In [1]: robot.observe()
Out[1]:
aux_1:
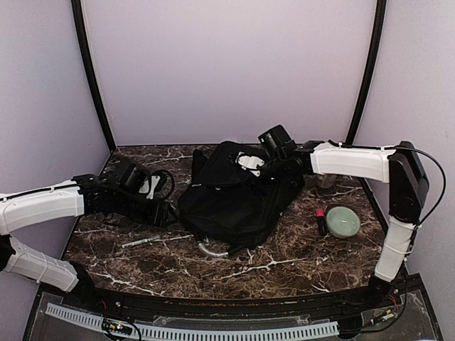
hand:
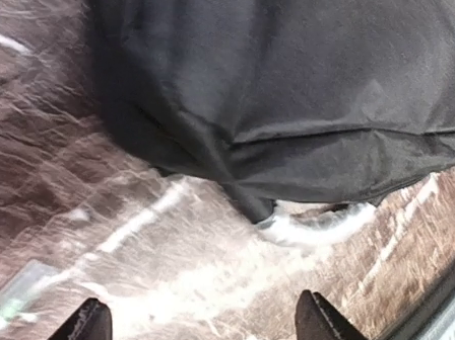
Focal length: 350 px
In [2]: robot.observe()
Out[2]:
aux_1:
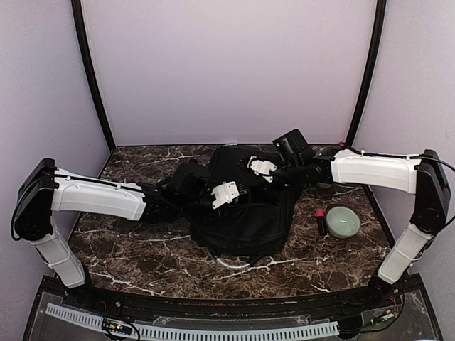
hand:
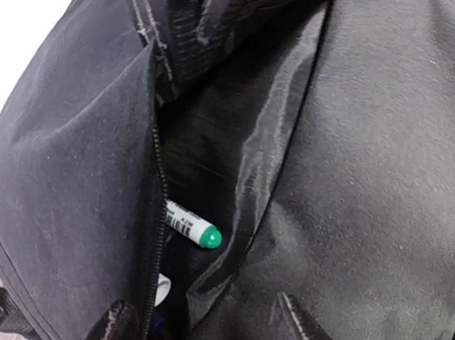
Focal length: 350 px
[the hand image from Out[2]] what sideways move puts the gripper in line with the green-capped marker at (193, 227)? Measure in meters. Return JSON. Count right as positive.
{"right_m": -0.004}
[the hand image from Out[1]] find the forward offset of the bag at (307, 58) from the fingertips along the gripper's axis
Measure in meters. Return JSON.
{"value_m": 0.093}
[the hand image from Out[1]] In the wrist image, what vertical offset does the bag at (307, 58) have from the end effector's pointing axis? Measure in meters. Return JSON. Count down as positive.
{"down_m": -0.055}
